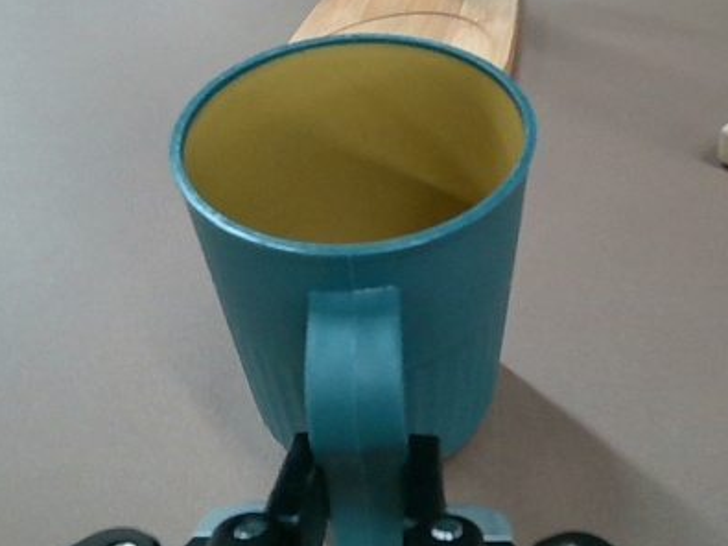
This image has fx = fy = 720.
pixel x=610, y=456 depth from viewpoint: 8.2 inches
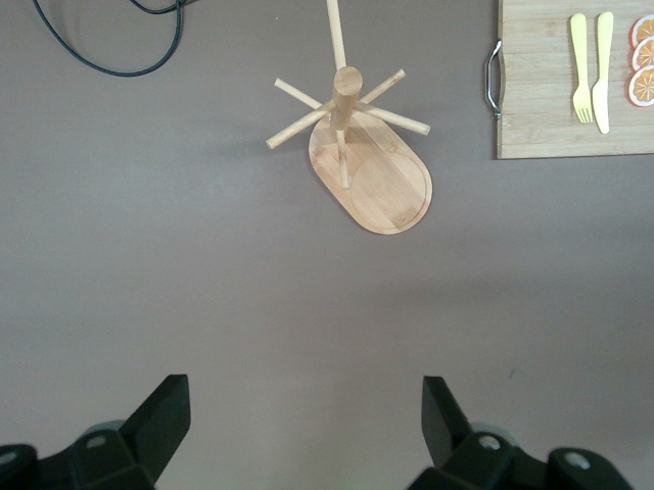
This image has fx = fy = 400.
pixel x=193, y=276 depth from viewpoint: 25.3 inches
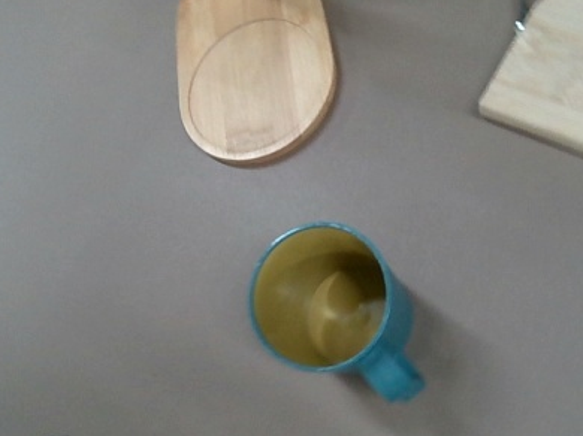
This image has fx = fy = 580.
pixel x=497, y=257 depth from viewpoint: 15.0 inches
